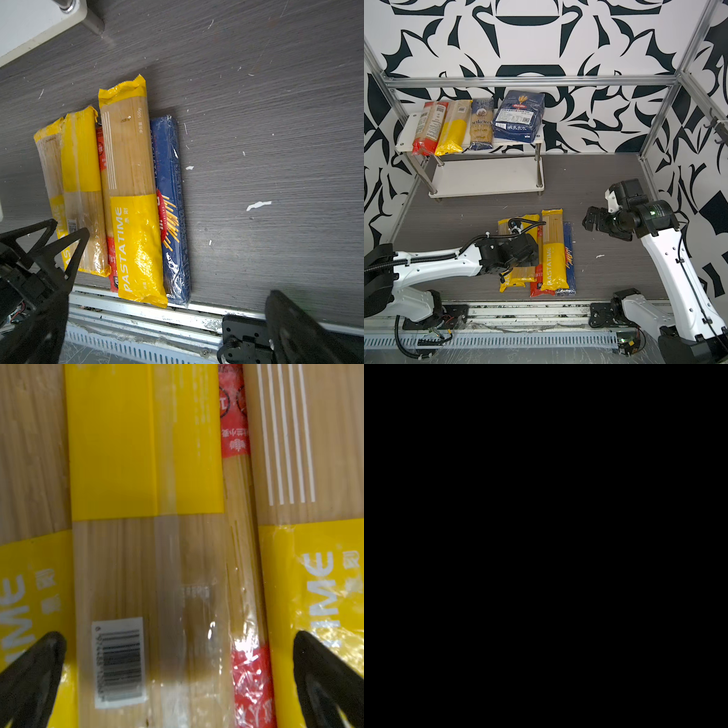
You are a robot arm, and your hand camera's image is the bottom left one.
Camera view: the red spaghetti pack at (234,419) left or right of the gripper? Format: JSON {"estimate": "right"}
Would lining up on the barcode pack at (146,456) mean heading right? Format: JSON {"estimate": false}
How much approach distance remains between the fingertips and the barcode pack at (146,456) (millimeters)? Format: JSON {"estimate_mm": 50}
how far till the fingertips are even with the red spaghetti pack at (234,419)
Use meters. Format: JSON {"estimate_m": 0.081}
